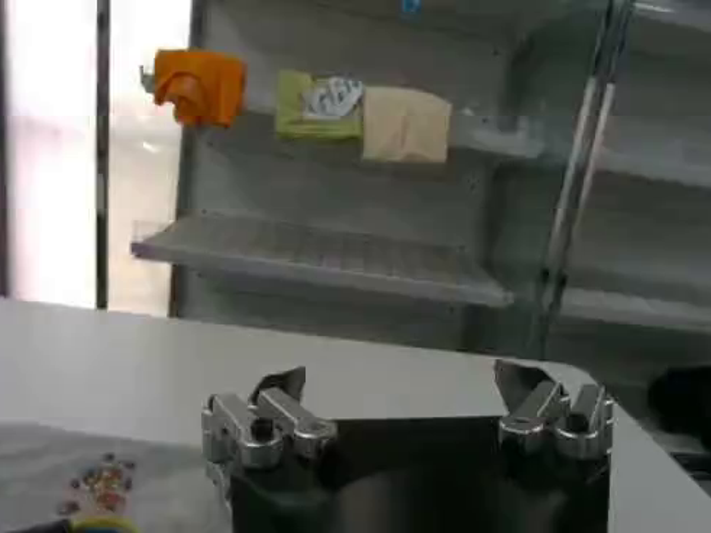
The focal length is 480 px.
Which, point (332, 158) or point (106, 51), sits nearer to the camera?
point (106, 51)

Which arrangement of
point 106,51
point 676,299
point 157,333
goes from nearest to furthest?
point 157,333 < point 106,51 < point 676,299

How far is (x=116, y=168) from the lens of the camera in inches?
65.84

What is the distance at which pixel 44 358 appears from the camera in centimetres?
47.4

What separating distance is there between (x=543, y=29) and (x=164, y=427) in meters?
1.29

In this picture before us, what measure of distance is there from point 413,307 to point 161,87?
35.81 inches

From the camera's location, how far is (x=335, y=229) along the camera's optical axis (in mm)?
1500

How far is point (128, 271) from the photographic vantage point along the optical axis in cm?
175.0

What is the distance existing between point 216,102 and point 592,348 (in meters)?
1.36

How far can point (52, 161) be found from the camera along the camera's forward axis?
66.66 inches

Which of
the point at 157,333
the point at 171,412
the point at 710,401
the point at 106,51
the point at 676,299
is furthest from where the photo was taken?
the point at 676,299

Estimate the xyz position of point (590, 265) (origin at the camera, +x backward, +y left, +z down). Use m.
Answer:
(-1.503, -0.763, -0.002)

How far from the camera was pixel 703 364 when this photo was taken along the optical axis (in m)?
1.56

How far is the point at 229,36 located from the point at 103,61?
1.780 ft

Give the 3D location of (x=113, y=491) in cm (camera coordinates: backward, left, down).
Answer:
(-31.3, 15.3, 14.3)

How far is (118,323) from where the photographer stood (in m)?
0.57

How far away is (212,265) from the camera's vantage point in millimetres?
1126

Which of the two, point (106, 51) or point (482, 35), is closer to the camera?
point (106, 51)

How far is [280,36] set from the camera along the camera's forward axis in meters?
1.39

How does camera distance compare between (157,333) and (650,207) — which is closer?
(157,333)

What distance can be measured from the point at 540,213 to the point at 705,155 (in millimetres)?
813

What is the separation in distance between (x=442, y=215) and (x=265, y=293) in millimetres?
600

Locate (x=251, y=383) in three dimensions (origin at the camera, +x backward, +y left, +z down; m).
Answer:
(-0.479, 0.102, 0.115)
